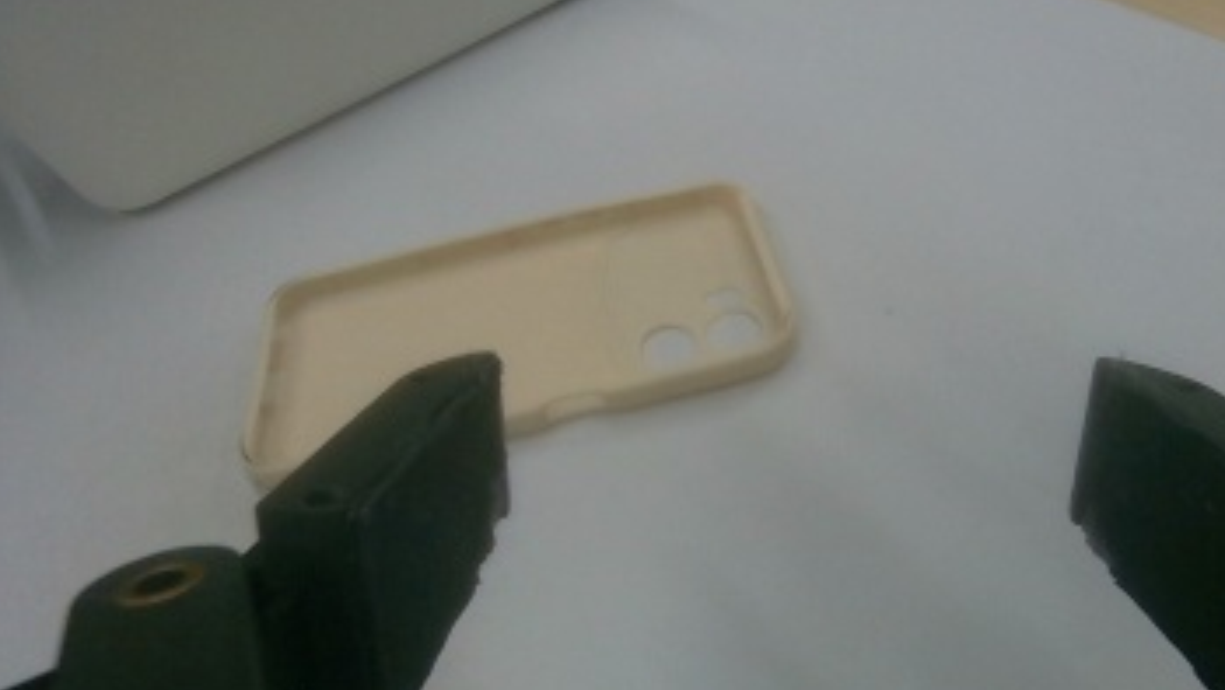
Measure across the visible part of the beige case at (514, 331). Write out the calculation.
Real size ≈ 17.3 cm
Edges: (258, 391), (779, 269)
Size in the image = √((779 - 258)² + (391 - 269)²) = 535 px
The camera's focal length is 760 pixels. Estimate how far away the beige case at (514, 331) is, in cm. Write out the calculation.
Distance from the camera = focal length · real size / size in the image = 760 · 17.3 / 535 = 24.6 cm
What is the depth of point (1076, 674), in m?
0.170
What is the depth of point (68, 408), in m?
0.247
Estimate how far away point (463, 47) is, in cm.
35.2
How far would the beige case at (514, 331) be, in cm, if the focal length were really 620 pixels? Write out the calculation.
Distance from the camera = focal length · real size / size in the image = 620 · 17.3 / 535 = 20.0 cm
